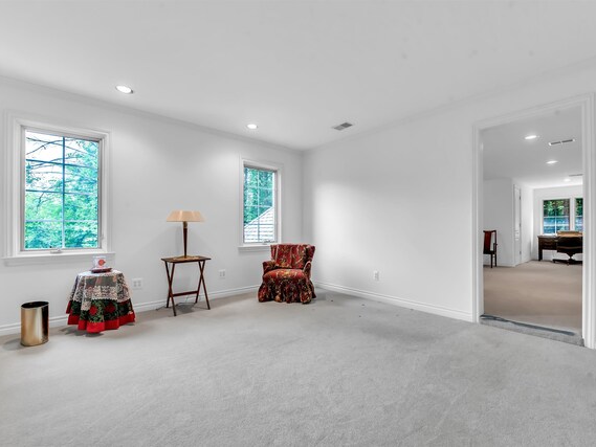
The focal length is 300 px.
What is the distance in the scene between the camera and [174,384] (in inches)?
82.5

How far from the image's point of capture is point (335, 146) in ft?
17.0

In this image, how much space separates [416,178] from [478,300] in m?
1.65

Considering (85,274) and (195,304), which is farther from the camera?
(195,304)

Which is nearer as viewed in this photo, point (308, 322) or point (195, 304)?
point (308, 322)

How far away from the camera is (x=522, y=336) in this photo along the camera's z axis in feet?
9.68

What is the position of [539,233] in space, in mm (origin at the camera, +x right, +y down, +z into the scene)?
(8283, 359, 10356)

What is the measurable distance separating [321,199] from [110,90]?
133 inches

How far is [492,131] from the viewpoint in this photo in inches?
167

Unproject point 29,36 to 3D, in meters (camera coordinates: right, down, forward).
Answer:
(-2.08, -1.45, 2.38)

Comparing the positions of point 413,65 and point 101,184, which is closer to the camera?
point 413,65

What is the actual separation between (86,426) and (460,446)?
6.40ft

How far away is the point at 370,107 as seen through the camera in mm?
3740

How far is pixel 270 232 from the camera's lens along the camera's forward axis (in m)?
5.43

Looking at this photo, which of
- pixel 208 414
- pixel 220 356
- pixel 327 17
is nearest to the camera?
pixel 208 414

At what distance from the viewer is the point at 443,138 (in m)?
3.70

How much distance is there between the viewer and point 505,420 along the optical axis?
169 centimetres

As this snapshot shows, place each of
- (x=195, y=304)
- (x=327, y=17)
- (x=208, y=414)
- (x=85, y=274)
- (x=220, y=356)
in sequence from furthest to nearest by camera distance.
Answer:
(x=195, y=304), (x=85, y=274), (x=220, y=356), (x=327, y=17), (x=208, y=414)

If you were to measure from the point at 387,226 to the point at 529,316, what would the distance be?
193 centimetres

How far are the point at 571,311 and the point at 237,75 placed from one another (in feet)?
15.4

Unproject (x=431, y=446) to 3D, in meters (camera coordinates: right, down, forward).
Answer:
(0.65, 1.10, 1.49)

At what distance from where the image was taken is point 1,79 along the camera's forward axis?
9.90 feet

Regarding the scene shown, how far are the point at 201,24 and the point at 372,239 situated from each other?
3380mm
